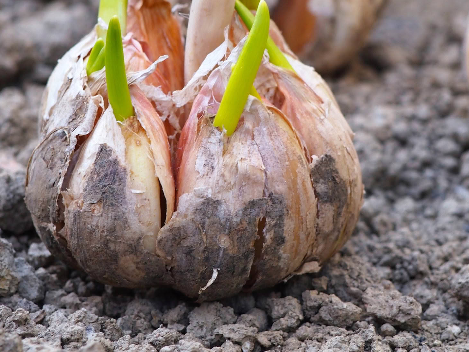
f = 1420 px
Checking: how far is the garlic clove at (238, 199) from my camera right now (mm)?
214 mm.
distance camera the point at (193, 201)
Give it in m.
0.214 m.
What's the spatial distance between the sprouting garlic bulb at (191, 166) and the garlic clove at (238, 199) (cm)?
0.9 cm.
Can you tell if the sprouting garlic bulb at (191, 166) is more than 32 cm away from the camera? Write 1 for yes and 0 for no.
0
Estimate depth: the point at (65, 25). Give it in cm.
30.2 cm.
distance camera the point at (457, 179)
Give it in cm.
27.3 cm.
